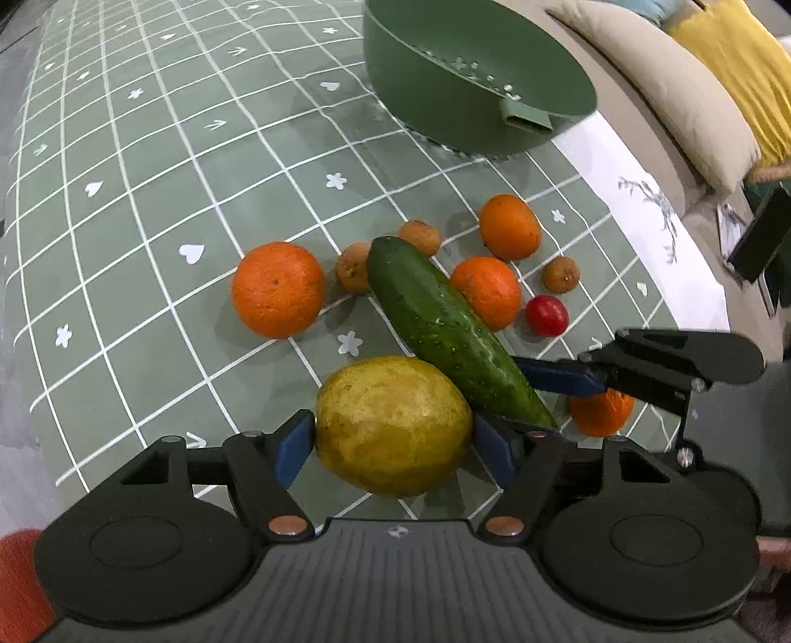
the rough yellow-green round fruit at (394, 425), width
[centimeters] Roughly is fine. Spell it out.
six centimetres

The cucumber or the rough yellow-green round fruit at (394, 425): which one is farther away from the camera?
the cucumber

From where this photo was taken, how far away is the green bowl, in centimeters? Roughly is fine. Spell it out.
eighteen centimetres

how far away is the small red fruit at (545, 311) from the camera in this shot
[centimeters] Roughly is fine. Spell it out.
twenty-one centimetres

